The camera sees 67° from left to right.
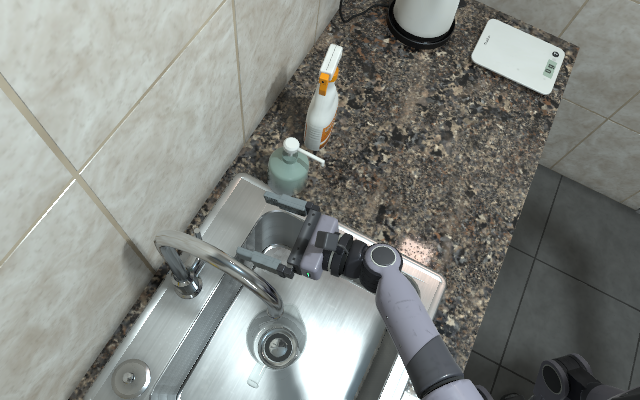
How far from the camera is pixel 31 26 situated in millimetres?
403

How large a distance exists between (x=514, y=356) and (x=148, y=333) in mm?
1485

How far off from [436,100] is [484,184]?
9.56 inches

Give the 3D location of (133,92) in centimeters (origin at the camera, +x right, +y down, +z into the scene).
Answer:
(-22.7, -13.1, 58.6)

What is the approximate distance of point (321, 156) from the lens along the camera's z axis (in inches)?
43.02

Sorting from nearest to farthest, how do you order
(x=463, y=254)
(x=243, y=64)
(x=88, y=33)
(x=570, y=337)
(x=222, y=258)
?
(x=88, y=33)
(x=222, y=258)
(x=243, y=64)
(x=463, y=254)
(x=570, y=337)

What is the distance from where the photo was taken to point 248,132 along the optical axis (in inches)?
42.37

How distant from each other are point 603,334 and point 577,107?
912 mm

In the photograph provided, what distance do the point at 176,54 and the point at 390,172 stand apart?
0.590m

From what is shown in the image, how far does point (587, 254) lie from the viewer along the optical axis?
2.072m

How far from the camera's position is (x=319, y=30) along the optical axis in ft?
3.985

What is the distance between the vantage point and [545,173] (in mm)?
2217

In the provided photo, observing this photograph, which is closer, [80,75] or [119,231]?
[80,75]

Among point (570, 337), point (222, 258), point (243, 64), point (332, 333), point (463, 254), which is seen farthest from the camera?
point (570, 337)

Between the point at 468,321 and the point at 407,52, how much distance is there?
2.245 feet

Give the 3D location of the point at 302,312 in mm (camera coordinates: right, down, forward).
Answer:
(-41, 260, 1116)

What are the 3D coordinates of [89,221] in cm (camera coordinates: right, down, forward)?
(-30.3, 2.8, 63.4)

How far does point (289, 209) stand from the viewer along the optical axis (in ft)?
2.647

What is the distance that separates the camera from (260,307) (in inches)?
43.74

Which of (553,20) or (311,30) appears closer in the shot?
(311,30)

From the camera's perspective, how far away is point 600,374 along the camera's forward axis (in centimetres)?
187.0

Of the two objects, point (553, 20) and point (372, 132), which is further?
point (553, 20)

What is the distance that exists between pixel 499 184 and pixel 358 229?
35.5 centimetres
